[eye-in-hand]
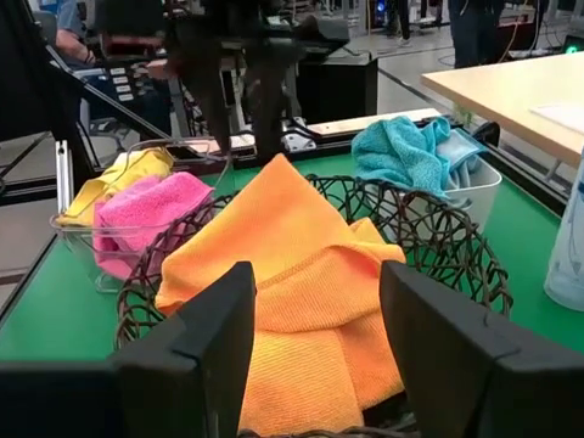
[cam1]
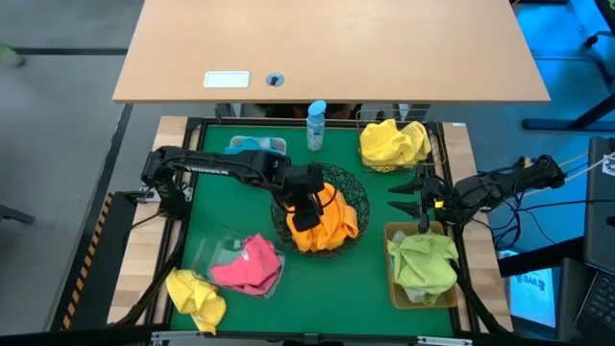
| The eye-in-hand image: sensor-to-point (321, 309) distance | 26.9 cm |
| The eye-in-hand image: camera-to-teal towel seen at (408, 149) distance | 49.4 cm |
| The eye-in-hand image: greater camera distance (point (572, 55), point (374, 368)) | point (572, 55) |
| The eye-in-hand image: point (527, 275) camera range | 45.7 cm |
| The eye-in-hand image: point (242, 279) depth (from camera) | 9.1 cm |
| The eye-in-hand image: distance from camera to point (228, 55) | 28.7 cm |
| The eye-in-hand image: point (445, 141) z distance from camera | 53.5 cm |
